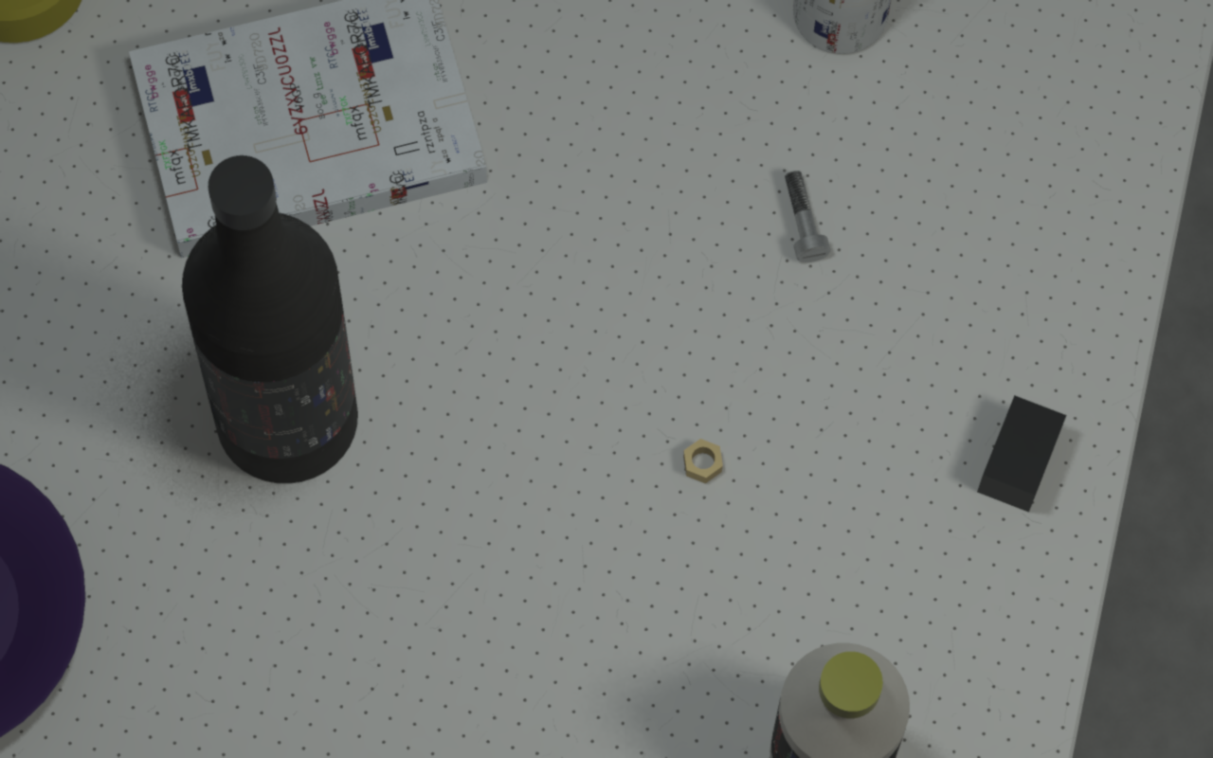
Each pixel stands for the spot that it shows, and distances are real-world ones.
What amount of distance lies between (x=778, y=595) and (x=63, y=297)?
0.417 m

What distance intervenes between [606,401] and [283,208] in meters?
0.202

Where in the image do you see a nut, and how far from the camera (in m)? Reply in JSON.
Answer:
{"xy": [702, 449], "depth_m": 1.893}

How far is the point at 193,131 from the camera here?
1.938m

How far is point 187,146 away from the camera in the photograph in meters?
1.934

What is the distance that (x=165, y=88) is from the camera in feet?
6.386

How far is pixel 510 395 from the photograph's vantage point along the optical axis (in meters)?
1.909

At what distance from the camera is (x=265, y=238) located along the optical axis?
1.649 meters

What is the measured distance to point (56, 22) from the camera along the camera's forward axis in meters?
1.971

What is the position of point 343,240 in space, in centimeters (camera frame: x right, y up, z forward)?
(-14.3, 7.5, 194.0)

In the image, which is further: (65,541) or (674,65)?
(674,65)

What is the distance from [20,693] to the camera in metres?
1.830

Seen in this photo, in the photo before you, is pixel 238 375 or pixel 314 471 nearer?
pixel 238 375

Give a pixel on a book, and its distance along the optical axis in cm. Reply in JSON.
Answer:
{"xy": [313, 111], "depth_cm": 194.3}

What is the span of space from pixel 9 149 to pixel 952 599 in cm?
56.9

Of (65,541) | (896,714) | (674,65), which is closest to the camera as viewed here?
(896,714)

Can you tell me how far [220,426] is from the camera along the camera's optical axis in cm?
185.2

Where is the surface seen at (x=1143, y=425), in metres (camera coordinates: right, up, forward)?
(0.420, -0.037, 2.792)

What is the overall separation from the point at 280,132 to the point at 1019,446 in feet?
1.422
